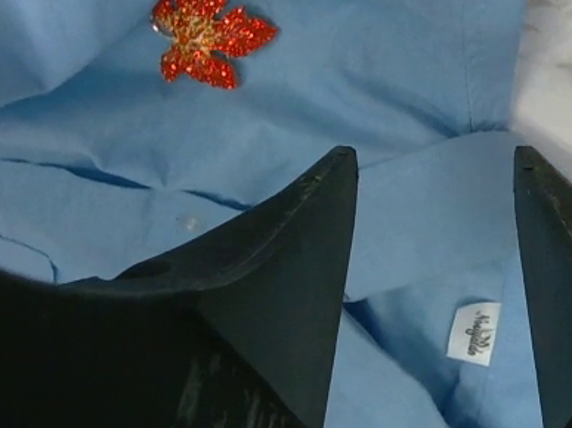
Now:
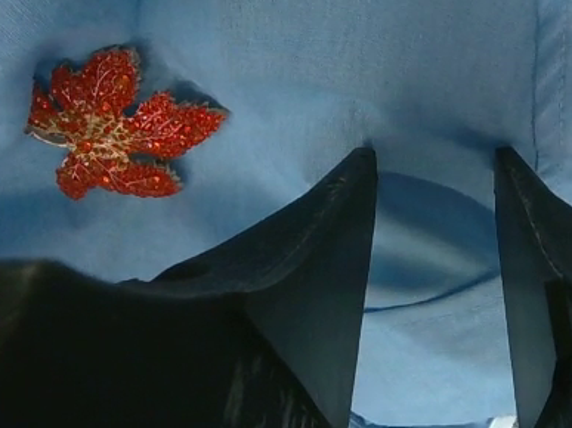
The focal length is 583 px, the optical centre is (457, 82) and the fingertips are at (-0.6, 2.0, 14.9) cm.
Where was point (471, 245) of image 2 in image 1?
[426, 119]
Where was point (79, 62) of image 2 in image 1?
out of view
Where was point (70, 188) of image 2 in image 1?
[167, 70]
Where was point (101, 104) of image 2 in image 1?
[201, 9]
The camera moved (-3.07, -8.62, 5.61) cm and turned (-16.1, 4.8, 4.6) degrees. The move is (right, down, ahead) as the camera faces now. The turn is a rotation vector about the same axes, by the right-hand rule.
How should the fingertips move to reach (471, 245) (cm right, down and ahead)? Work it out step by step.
Match in image 1: (426, 119)
Lens distortion: small
Without the rotation = (426, 119) rotated by (16.1, -4.8, -4.6) degrees = (372, -43)
Disparity in y = -43 - 245 = -288 px
Pixels from centre = -43 - 82 = -125 px
Depth = (focal length * move down - pixels from centre * move ahead) / disparity = (583 * (-8.62) - (-125) * 5.61) / (-288) = (-5025.46 - (-701.25)) / (-288) = -4324.21 / (-288) = 15.0 cm
Right of the camera = (x - centre x) * depth / focal length = (471 - 457) * 15.0 / 583 = 0.4 cm
Down from the camera = (y - centre y) * depth / focal length = (245 - 82) * 15.0 / 583 = 4.2 cm
Offset = (right, down, depth) - fingertips = (0.4, 4.2, 15.0) - (-0.6, 2.0, 14.9) = (1.0, 2.2, 0.1) cm
Is that point where the fingertips would close? maybe
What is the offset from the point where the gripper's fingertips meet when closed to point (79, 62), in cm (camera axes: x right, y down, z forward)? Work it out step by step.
Match in image 1: out of view, so can't triangulate
Estimated depth ~ 13.8 cm
Right of the camera ~ -9.1 cm
Down from the camera ~ -0.5 cm
Offset = (right, down, depth) - fingertips = (-9.1, -0.5, 13.8) - (-0.6, 2.0, 14.9) = (-8.5, -2.5, -1.1) cm
Is that point where the fingertips would close? no
